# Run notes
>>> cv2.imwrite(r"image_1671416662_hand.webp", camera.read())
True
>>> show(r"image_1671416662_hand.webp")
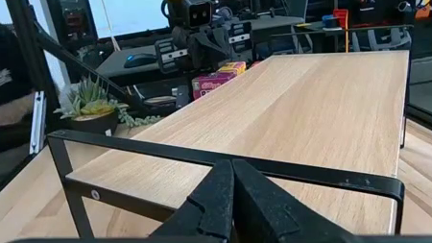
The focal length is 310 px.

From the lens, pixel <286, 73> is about 41.0 centimeters away.
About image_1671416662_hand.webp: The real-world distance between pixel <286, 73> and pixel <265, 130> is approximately 18.0 centimeters.
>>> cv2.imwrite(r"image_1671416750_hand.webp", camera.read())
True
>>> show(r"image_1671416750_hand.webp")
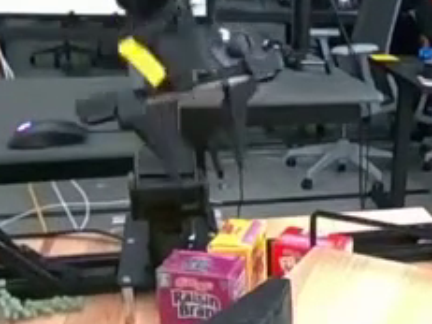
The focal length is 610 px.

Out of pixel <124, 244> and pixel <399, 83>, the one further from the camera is pixel <399, 83>.
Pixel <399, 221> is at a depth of 91.5 centimeters.
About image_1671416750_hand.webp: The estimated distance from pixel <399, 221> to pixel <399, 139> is 211.1 centimeters.
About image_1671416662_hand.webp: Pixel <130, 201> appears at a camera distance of 17.7 centimeters.
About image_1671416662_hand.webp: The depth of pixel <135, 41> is 358.5 centimeters.
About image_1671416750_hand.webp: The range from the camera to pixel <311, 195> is 334.7 centimeters.
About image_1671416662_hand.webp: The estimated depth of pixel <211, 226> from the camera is 6.2 centimeters.
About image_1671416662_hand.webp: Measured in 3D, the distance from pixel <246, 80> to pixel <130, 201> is 25.9 centimeters.
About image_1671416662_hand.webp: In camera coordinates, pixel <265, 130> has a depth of 25.3 centimeters.
